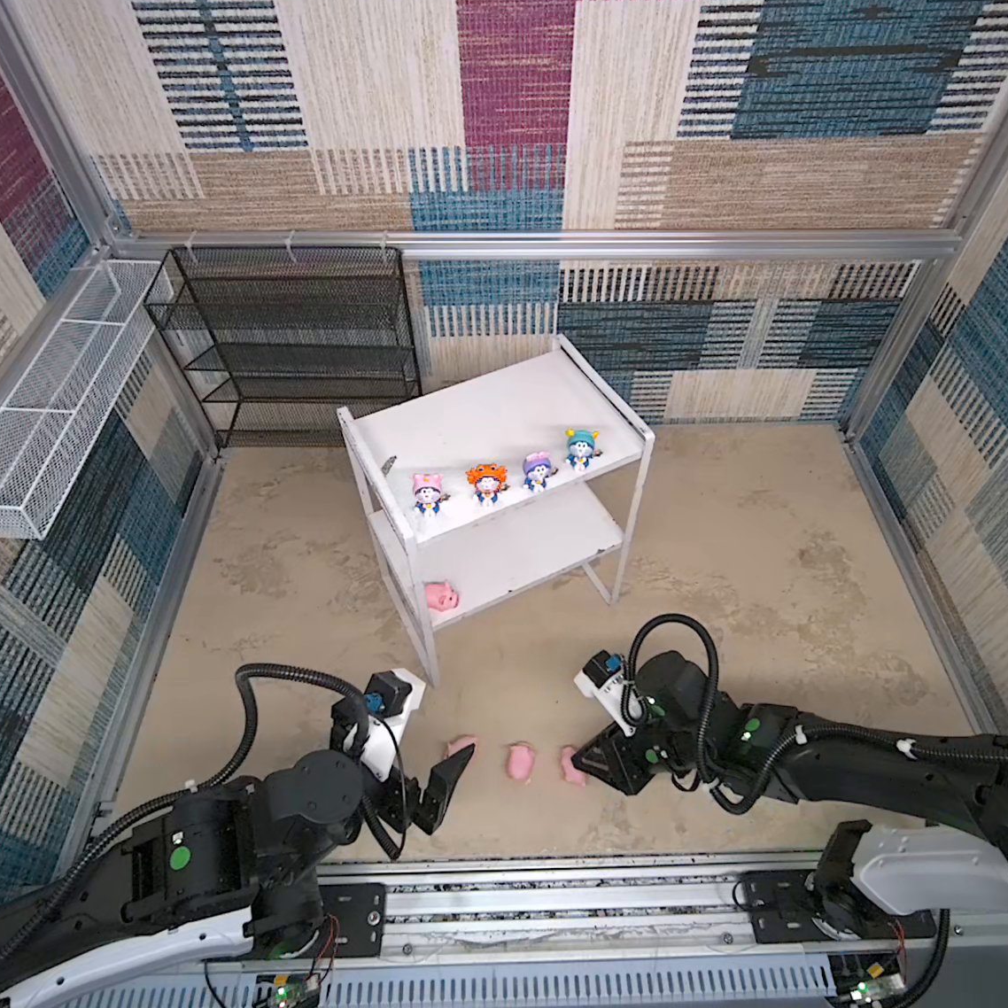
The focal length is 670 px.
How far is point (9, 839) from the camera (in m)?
0.760
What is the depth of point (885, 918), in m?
0.638
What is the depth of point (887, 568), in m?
1.049
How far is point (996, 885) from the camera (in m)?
0.505
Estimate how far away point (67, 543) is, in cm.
87.0
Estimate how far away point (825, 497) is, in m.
1.141
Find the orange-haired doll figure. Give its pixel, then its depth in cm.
(487, 480), 67.1 cm
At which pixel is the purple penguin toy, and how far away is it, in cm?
(537, 467), 68.1 cm
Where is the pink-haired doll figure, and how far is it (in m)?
(427, 494), 0.664 m
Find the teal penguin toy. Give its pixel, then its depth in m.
(581, 445), 0.701 m
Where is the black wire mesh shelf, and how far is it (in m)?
(272, 343), 1.119 m
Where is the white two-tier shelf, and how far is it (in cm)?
(491, 482), 67.2 cm
